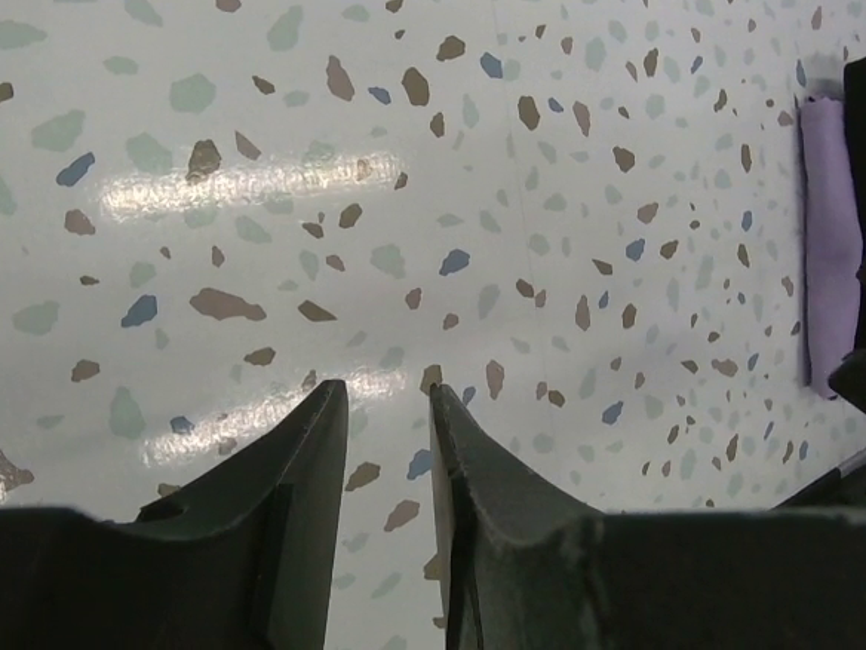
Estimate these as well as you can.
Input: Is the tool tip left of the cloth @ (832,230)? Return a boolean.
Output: True
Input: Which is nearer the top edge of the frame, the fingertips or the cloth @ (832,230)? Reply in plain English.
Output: The cloth @ (832,230) is nearer the top of the frame than the fingertips.
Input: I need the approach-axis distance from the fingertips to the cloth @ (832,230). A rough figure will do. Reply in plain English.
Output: 0.25 m or so.
